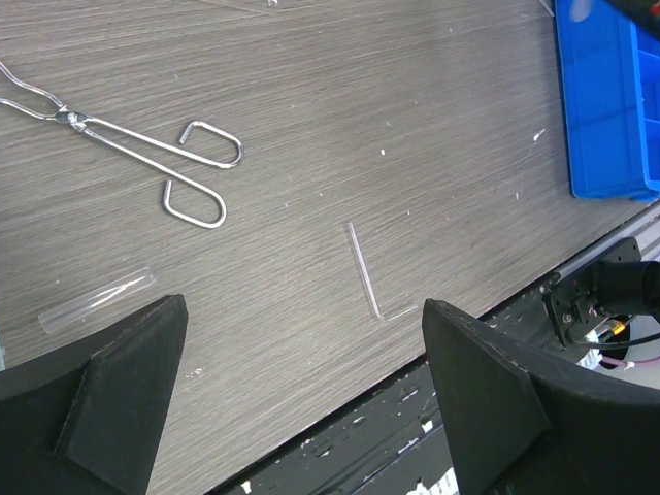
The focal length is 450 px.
Question: Give the depth of the point at (626,363) relative to the camera. [m]
Answer: 0.582

Question: Give the depth of the point at (502,402) relative to the camera. [m]
Answer: 0.089

Question: hey which is further back, the point at (174,152) or the point at (598,72)
Answer: point at (598,72)

Question: depth check: the point at (564,449) vs the point at (22,220), which is farther
Answer: point at (22,220)

Question: What depth would a depth sensor at the camera report for the point at (65,295), in m?
Answer: 0.282

Question: Roughly how far is the point at (65,295) from the point at (174,152) in the actual scene, in m?
Answer: 0.124

